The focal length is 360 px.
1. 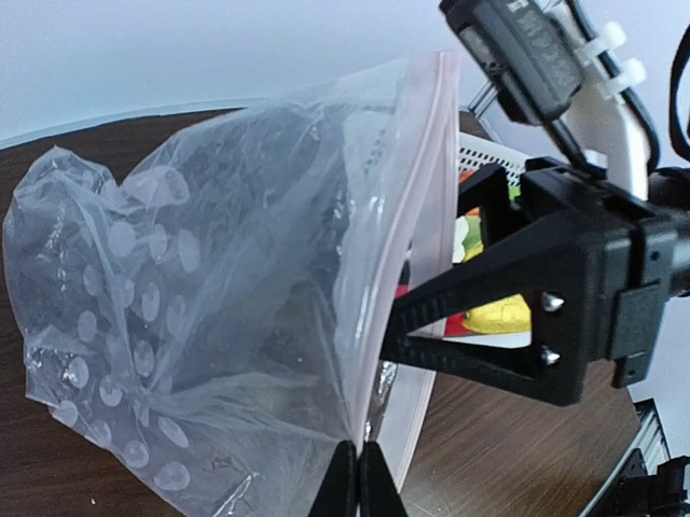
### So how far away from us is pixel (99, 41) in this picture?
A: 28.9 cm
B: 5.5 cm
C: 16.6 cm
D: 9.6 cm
A

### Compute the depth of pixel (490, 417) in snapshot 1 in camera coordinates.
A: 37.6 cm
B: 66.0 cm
A

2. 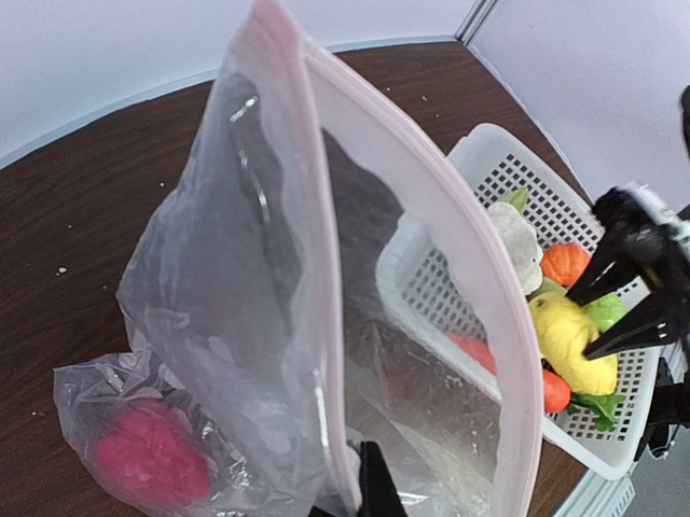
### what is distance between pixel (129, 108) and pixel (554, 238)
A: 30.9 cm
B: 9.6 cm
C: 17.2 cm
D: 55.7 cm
D

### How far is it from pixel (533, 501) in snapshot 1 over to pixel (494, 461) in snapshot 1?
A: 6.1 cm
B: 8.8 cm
B

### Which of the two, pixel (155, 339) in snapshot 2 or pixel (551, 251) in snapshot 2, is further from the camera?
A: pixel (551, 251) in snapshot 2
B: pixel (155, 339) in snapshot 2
A

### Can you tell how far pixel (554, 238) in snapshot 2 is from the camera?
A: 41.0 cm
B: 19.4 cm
A

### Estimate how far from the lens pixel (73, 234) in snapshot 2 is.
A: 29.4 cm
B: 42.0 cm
A

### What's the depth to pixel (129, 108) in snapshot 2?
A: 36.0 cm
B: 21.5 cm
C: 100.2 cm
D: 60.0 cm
A

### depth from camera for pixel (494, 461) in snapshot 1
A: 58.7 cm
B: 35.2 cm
B

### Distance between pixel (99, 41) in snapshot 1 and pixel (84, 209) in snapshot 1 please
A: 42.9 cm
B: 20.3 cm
B

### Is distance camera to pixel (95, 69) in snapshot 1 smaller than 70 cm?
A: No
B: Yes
B

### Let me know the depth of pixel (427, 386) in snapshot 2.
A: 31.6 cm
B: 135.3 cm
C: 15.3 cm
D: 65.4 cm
A

